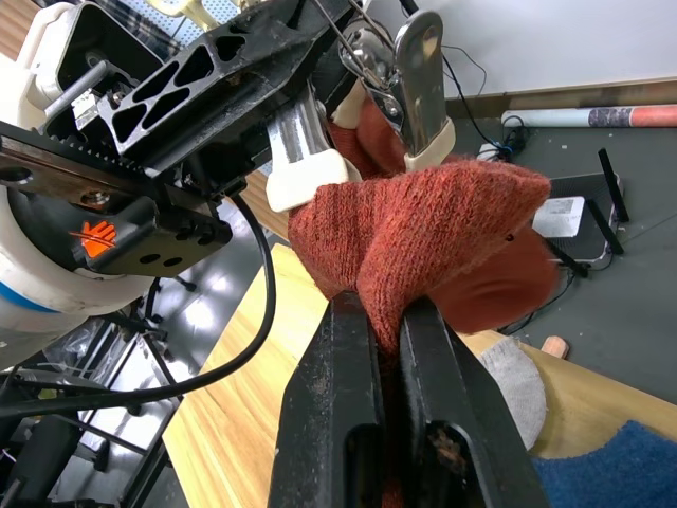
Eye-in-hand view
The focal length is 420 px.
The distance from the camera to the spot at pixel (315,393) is 2.5 inches.
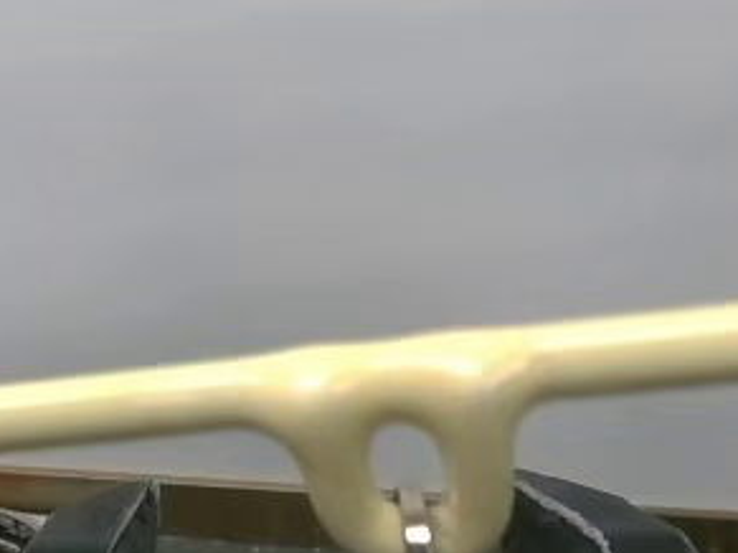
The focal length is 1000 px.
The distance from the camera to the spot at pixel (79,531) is 2.9 inches.
